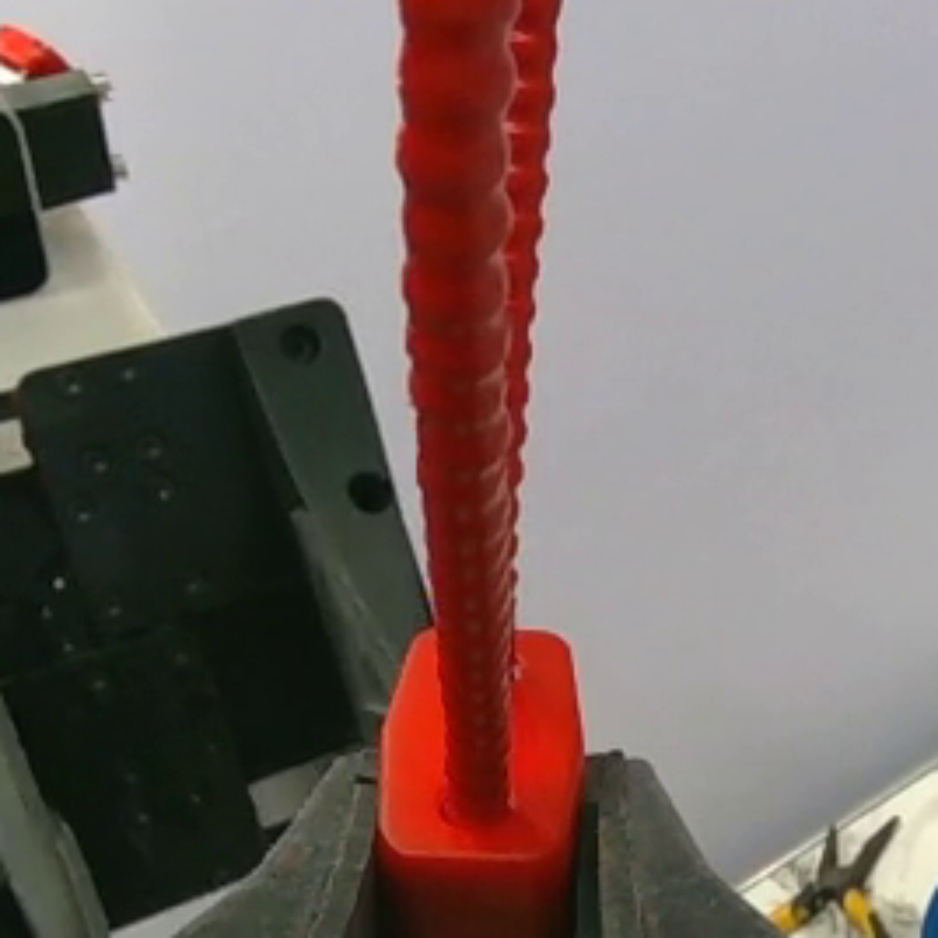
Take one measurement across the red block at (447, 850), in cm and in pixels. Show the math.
Real size ≈ 1.6 cm
Opposite edges: (379, 850), (572, 850)
Size in pixels = 572 − 379 = 193 px
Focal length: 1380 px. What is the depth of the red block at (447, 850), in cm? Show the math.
Depth = focal length × real size ÷ size in pixels = 1380 × 1.6 ÷ 193 = 11.4 cm
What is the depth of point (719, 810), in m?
0.907
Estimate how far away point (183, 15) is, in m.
0.694
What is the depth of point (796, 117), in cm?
78.9
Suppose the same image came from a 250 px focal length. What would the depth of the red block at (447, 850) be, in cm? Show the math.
Depth = focal length × real size ÷ size in pixels = 250 × 1.6 ÷ 193 = 2.1 cm
